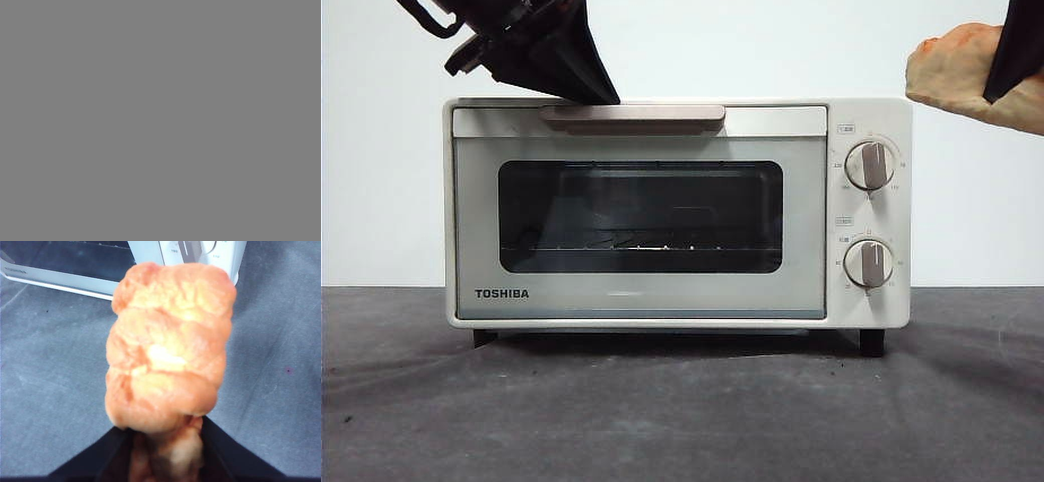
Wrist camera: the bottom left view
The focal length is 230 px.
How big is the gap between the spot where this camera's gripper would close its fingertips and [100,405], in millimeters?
209

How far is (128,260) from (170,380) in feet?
1.083

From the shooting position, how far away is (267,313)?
317 millimetres

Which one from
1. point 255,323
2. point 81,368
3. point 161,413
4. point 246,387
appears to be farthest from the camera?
point 81,368

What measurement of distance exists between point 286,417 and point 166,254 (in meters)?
0.223

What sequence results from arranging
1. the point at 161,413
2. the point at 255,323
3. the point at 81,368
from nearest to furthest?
the point at 161,413 < the point at 255,323 < the point at 81,368

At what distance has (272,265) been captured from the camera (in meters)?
0.343

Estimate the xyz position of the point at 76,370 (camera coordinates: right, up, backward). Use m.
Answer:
(-0.129, -0.014, -0.335)

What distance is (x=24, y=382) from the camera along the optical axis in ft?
1.123

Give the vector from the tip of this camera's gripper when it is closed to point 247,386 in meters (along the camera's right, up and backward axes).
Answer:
(0.104, -0.002, -0.162)

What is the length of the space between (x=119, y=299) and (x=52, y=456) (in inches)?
11.09

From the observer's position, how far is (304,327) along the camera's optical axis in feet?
0.987

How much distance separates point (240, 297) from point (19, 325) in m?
0.361

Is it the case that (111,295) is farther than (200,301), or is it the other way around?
(111,295)

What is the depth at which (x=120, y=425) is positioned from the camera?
8.6 cm

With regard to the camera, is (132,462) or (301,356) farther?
(301,356)

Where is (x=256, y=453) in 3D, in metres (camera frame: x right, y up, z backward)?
(0.104, -0.105, -0.258)

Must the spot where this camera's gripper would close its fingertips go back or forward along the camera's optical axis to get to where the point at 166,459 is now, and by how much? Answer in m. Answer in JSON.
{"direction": "back", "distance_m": 0.039}

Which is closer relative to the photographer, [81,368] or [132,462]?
[132,462]

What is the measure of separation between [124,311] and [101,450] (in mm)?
53

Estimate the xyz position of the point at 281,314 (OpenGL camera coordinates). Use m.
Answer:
(0.161, 0.064, -0.312)

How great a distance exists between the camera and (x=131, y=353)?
3.33 inches

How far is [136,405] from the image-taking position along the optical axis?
0.079 metres

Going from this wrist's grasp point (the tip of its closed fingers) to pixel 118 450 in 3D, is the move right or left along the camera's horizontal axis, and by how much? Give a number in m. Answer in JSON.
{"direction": "left", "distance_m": 0.018}

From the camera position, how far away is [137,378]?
3.27 inches

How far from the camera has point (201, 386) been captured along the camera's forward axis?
0.269ft

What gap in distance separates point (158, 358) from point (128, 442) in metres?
0.038
